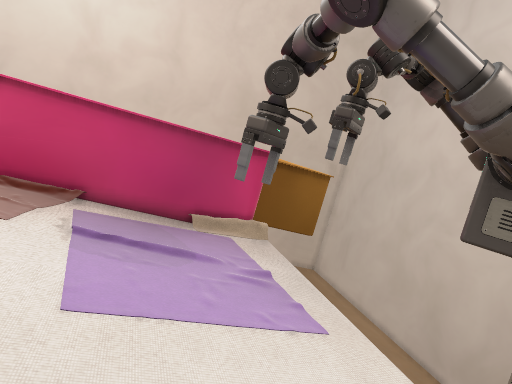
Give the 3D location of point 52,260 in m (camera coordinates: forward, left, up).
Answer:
(0.562, 0.273, -0.092)

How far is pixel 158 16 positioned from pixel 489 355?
310.9 centimetres

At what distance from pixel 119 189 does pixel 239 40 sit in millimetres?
2765

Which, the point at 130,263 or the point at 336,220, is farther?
the point at 336,220

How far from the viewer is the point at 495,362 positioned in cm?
204.6

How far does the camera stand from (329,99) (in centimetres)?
372.4

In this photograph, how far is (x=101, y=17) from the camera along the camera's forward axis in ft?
10.236

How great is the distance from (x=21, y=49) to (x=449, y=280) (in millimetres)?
3265

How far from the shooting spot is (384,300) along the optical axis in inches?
115.17

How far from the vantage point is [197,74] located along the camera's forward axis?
338.0 cm

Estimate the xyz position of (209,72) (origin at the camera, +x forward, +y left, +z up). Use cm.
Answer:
(340.2, 37.8, 97.2)

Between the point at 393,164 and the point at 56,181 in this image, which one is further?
the point at 393,164

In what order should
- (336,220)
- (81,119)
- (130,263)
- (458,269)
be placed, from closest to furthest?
(130,263) < (81,119) < (458,269) < (336,220)

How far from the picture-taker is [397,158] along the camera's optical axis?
10.404ft

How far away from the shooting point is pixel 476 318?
2.204 metres

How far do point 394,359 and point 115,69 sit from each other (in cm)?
280.2

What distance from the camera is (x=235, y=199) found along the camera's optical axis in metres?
1.031

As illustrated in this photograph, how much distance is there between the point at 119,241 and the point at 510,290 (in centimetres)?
204.8

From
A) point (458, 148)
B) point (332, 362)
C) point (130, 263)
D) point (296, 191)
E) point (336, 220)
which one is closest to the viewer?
point (332, 362)

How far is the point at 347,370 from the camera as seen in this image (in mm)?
491

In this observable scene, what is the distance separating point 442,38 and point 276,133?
0.356m

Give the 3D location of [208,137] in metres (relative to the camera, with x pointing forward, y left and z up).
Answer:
(0.986, 0.112, 0.128)
